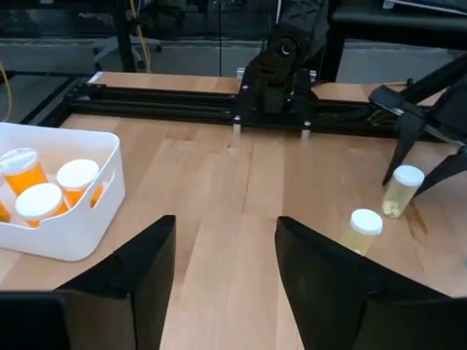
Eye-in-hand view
> Real-world size check: the cap at (367, 224) or the white bin at (66, 236), which is smaller?
cap
> Is the small pale bottle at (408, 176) wider than a width of 4 centimeters? Yes or no?
no
> Which direction, right or left, gets the white bin at (66, 236) over to the small pale bottle?
right
